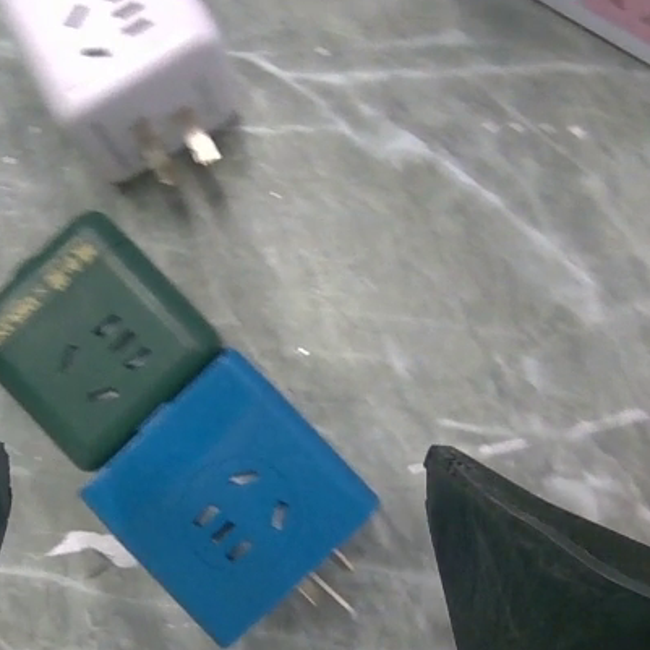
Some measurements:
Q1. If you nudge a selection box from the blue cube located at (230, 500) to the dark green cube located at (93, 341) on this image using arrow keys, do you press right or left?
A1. left

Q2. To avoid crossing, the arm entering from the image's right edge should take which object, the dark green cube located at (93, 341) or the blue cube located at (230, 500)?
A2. the blue cube

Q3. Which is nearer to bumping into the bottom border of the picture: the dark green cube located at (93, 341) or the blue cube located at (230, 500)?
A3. the blue cube

